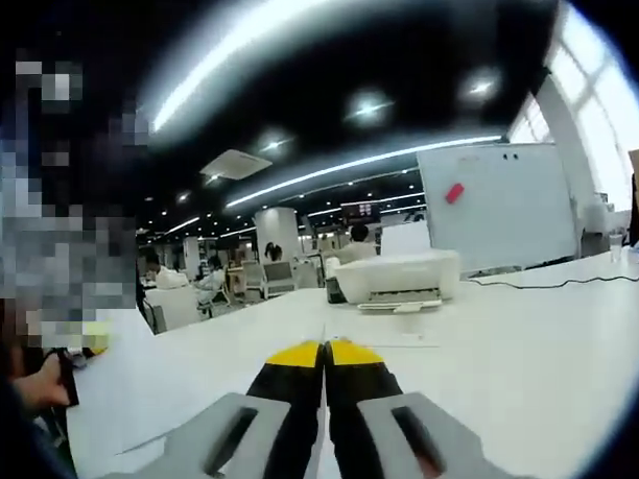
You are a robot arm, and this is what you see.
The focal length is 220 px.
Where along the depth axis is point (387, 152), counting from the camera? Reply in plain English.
3.69 metres.
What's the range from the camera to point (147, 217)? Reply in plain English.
I'd say 4.16 metres.
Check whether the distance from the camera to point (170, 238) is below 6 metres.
yes
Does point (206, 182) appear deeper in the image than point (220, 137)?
yes
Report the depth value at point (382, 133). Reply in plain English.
Somewhere near 3.10 metres.
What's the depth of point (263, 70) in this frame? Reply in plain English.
Estimated at 1.69 metres.
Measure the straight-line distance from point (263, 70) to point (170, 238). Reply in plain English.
Around 4.35 metres, point to point.
